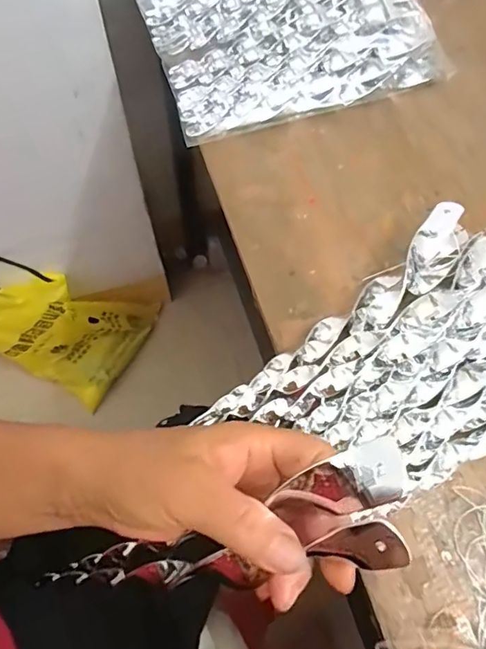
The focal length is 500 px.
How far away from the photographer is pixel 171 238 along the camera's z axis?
4.013 ft

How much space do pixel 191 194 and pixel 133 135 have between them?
188mm

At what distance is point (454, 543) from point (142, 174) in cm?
95.7

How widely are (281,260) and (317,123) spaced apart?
0.585ft

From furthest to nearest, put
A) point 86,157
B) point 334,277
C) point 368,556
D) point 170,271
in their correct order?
point 170,271 > point 86,157 > point 334,277 > point 368,556

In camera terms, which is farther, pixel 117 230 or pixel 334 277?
pixel 117 230

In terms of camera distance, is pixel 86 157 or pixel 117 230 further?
pixel 117 230

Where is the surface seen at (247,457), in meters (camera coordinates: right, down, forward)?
(0.003, 0.063, 0.247)

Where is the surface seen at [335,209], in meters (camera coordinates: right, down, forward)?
(0.088, -0.109, 0.458)

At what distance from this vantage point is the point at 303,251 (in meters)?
0.436

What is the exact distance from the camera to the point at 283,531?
8.77 inches

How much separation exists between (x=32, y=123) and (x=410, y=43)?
1.706 ft

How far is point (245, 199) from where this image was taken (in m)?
0.453

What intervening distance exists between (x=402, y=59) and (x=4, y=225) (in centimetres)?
68.7

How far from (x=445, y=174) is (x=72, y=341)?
823mm

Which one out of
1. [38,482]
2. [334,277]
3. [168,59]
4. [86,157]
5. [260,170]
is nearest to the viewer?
[38,482]

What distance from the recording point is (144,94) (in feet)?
3.005

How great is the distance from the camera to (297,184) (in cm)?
46.7

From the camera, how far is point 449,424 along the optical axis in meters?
0.349

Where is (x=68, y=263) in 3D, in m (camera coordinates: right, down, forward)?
(-0.335, -0.123, 0.986)

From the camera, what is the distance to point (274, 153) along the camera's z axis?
18.97 inches

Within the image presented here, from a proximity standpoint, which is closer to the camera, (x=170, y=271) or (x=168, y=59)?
(x=168, y=59)

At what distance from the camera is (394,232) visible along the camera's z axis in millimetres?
445
